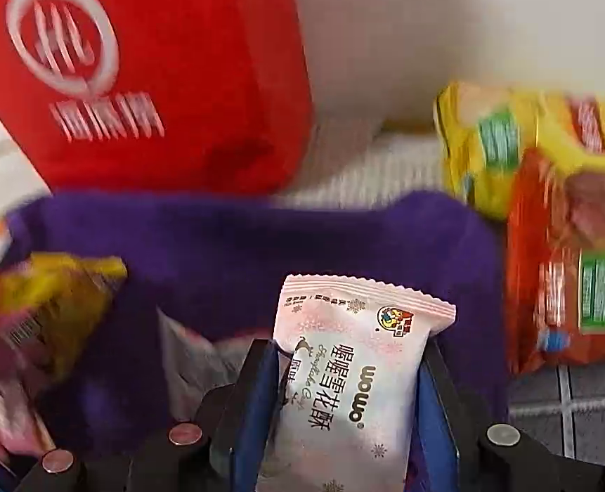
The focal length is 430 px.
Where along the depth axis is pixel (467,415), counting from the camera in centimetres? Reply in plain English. Relative to the camera, pixel (467,415) sits at a depth of 8.3 centimetres.
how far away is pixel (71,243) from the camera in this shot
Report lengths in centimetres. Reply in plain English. The distance from the camera to pixel (71,243) is 29.8 centimetres.
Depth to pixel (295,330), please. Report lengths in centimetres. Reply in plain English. The depth of pixel (295,330) is 11.6 centimetres.
